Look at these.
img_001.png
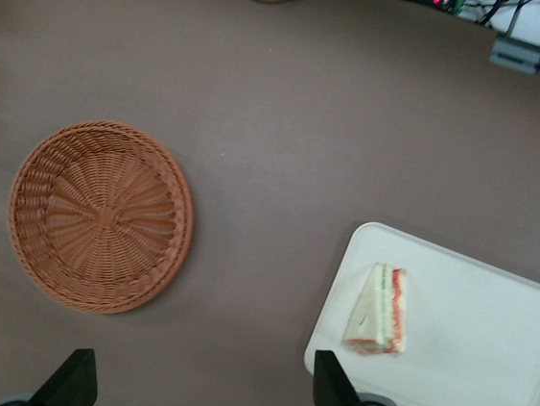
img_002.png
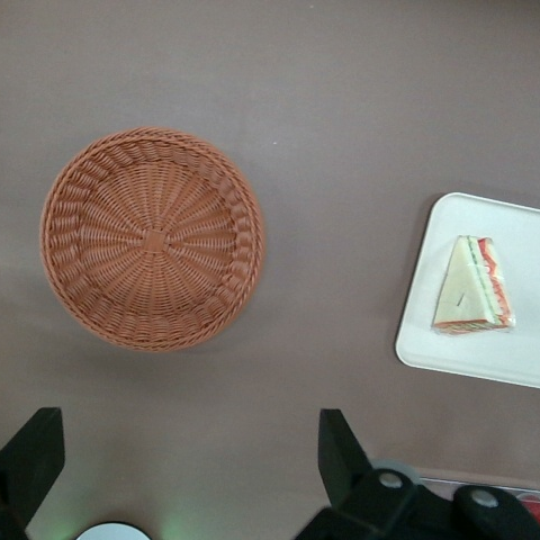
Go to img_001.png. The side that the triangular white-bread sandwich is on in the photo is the right.
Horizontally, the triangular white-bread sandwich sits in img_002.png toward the right.
